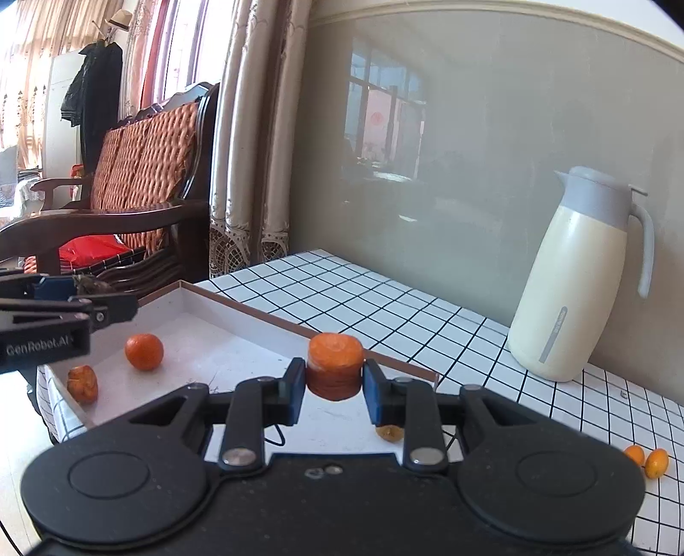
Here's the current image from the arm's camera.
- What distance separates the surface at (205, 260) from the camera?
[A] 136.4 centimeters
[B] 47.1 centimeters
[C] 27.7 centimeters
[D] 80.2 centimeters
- [D]
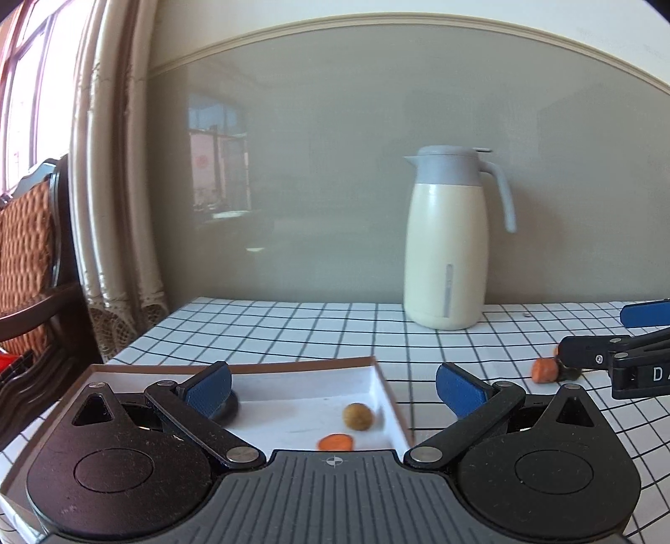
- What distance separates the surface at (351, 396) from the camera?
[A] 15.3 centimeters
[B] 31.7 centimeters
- [B]
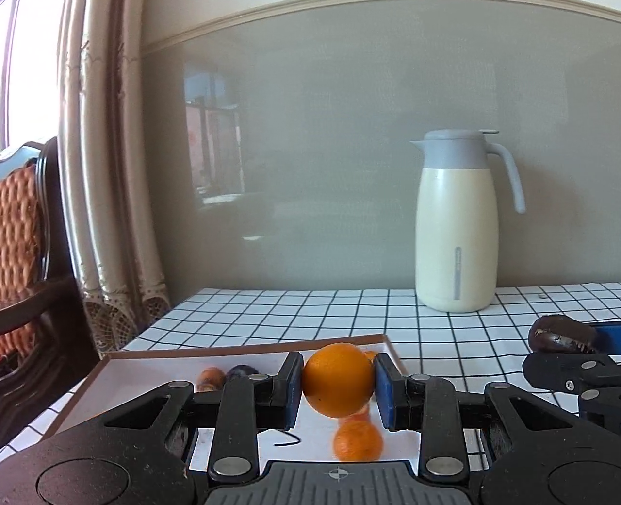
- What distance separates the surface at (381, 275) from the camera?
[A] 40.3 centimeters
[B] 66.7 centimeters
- [B]
